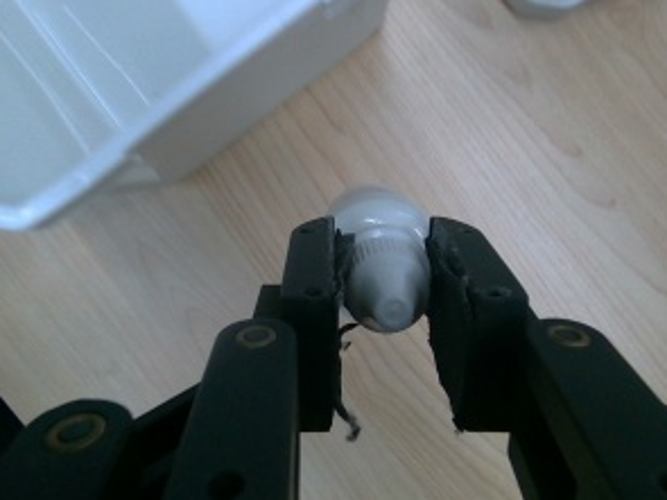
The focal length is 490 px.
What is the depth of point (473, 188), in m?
0.262
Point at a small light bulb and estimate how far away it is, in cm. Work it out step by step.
Pixel: (380, 259)
Edge pixels: (349, 263), (425, 253)
Span in the image = sqrt((425 - 349)^2 + (263 - 253)^2) = 77 px
Actual span: about 1.6 cm
Depth = focal length * actual span / span in the image = 490 * 1.6 / 77 = 10.2 cm
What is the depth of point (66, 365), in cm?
28.3
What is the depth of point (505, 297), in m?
0.076
